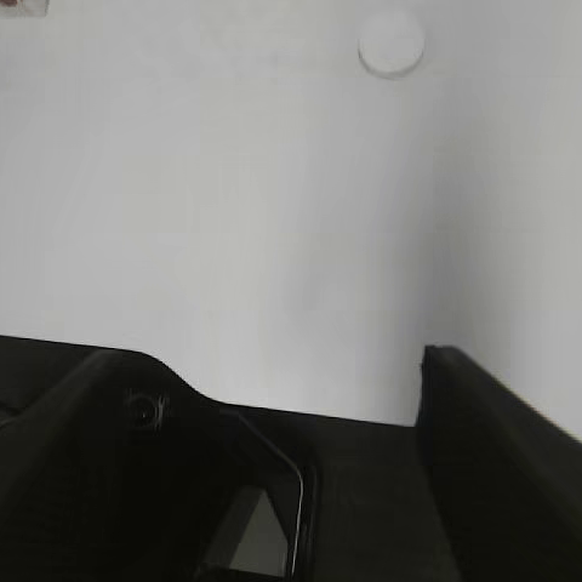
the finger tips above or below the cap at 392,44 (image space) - below
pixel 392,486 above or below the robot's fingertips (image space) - below
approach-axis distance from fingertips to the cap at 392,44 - 29 cm
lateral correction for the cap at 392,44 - right
